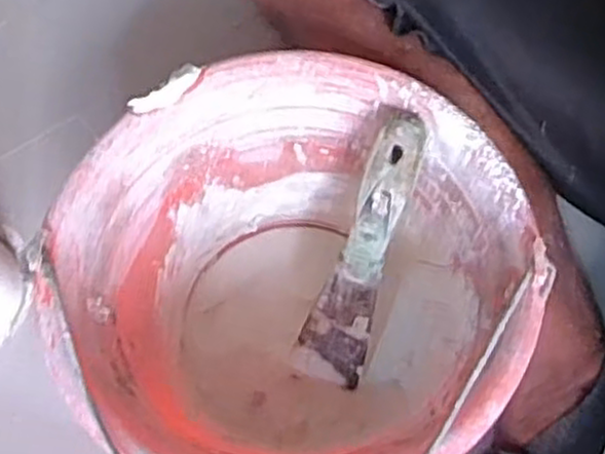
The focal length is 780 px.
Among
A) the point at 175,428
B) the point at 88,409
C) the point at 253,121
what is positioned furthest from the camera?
the point at 253,121

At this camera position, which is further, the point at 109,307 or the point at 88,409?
the point at 109,307

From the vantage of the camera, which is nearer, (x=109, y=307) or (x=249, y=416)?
(x=109, y=307)

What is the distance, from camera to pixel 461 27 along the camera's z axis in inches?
18.33

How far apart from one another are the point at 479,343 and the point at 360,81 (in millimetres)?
159

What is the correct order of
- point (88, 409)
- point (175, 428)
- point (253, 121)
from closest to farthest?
1. point (88, 409)
2. point (175, 428)
3. point (253, 121)

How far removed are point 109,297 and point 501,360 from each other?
218mm

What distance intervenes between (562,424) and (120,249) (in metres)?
0.279

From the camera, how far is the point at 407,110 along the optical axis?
17.11 inches

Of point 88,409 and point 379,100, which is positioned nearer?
point 88,409

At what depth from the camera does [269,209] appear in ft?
1.764

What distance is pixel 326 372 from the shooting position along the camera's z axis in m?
0.520

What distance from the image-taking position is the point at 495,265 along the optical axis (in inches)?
16.56

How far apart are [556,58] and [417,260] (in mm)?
153

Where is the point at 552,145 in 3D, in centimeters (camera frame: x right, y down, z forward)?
(15.6, -5.1, 48.0)

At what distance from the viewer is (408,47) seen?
474 millimetres

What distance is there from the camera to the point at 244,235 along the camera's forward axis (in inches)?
22.02

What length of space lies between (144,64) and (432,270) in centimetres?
28.9

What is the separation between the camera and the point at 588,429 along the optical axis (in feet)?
1.457

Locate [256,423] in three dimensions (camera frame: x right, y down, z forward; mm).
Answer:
(-30, 126, 502)

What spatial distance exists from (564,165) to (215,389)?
0.269 metres

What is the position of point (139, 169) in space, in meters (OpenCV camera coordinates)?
(-0.091, -0.032, 0.440)

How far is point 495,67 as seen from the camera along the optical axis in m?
0.470
